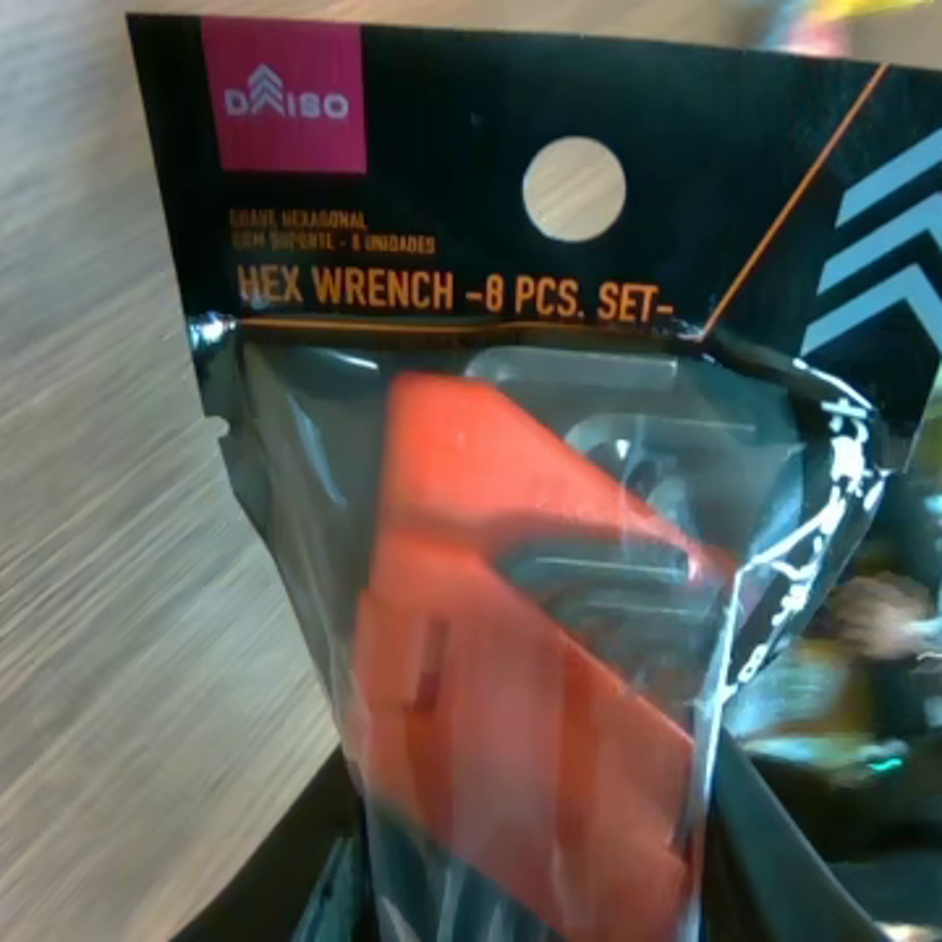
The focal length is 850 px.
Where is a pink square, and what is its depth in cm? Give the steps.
Pixel: (283, 66)
Endpoints: (213, 96), (362, 96)
Size in the image = 362 - 213 = 149 px
Actual size ≈ 1.4 cm
Distance = focal length * actual size / size in the image = 850 * 1.4 / 149 = 8.0 cm
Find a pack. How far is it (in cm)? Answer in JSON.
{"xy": [579, 262], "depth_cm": 8.8}
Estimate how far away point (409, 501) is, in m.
0.081
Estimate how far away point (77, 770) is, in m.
0.163
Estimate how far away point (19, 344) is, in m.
0.147
